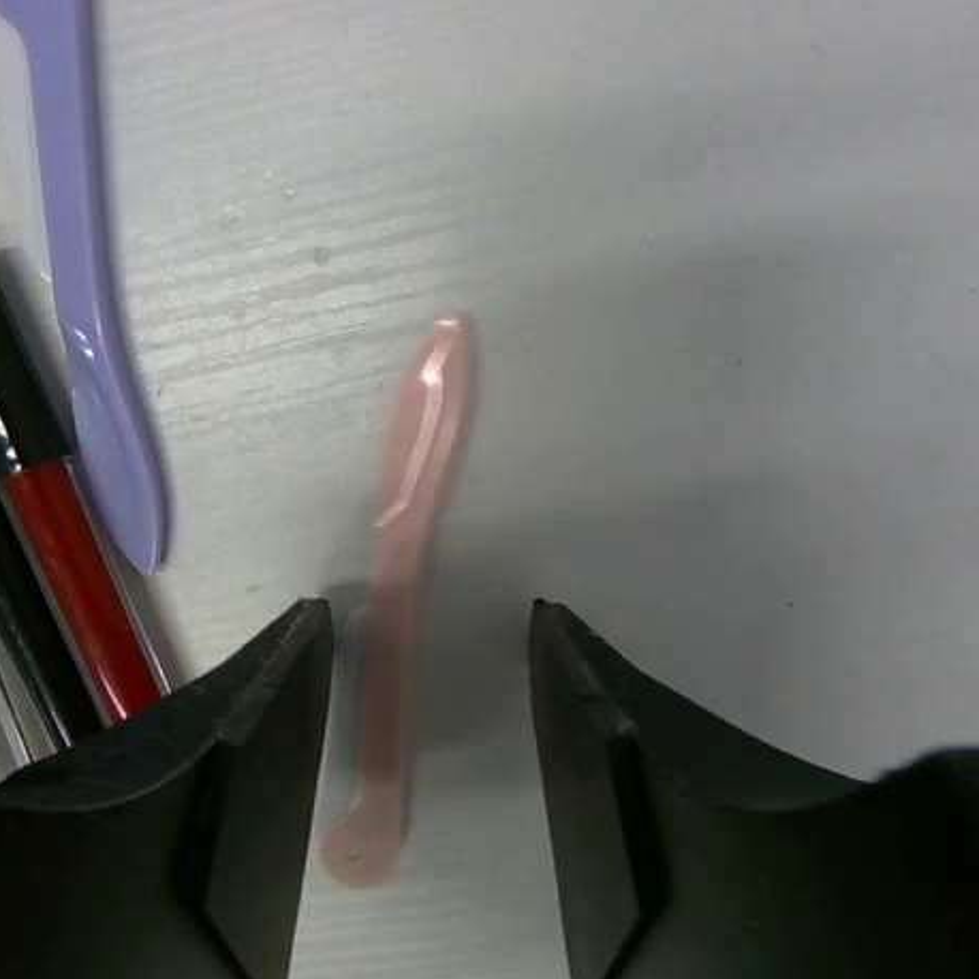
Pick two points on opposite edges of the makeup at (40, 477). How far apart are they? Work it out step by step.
True size ≈ 1.1 cm
Opposite edges: (3, 493), (68, 466)
Size in the image = √((68 − 3)² + (493 − 466)²) = 70 px
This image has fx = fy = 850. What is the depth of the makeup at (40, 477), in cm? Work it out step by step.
Distance = focal length × true size / size in the image = 850 × 1.1 / 70 = 13.4 cm
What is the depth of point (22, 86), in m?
0.14
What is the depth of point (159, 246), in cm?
14.1
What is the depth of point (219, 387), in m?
0.14
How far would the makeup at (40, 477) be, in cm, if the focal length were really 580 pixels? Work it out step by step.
Distance = focal length × true size / size in the image = 580 × 1.1 / 70 = 9.1 cm
